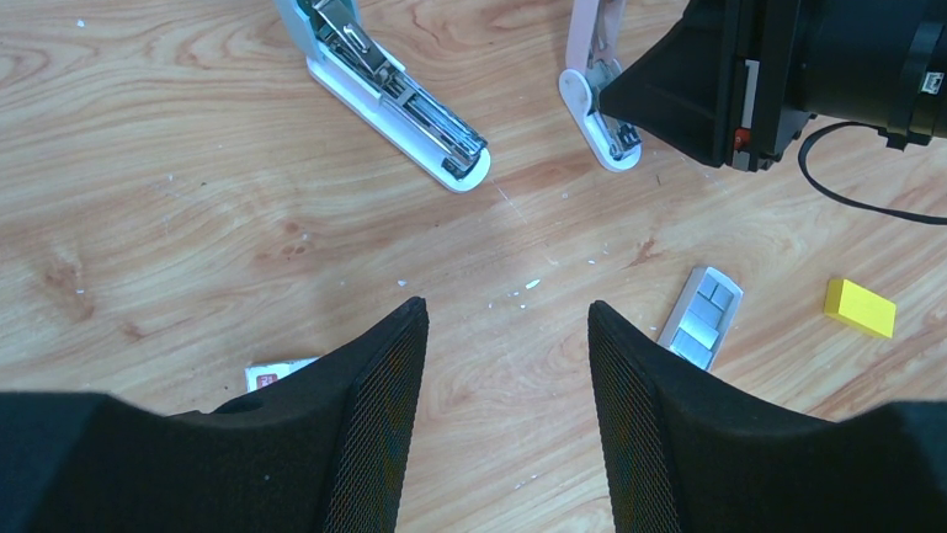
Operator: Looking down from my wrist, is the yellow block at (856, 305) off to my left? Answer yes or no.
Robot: no
